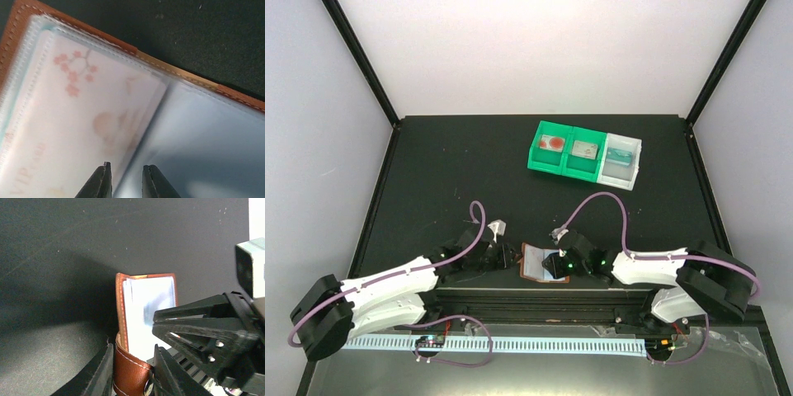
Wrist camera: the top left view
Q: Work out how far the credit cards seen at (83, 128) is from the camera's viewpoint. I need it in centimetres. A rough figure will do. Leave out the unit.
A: 10
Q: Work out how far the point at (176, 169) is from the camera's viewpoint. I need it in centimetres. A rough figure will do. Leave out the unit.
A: 9
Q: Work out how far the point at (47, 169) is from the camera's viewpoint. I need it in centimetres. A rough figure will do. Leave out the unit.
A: 10
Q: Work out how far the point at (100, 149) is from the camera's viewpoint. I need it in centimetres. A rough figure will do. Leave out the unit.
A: 10
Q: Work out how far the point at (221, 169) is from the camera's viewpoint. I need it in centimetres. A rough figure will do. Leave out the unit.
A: 9
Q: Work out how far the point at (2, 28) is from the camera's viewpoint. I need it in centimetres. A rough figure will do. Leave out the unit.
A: 19
